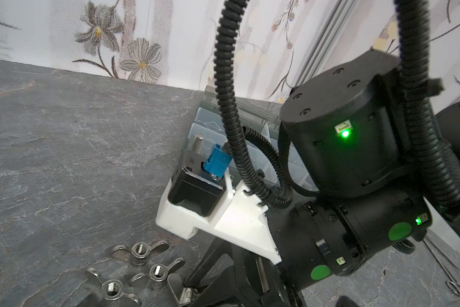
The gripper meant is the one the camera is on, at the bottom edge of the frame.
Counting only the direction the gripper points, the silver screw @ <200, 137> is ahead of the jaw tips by 0.280 m.
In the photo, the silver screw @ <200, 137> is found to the left of the gripper.
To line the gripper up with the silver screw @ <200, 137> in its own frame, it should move 0.025 m to the left and 0.028 m down.
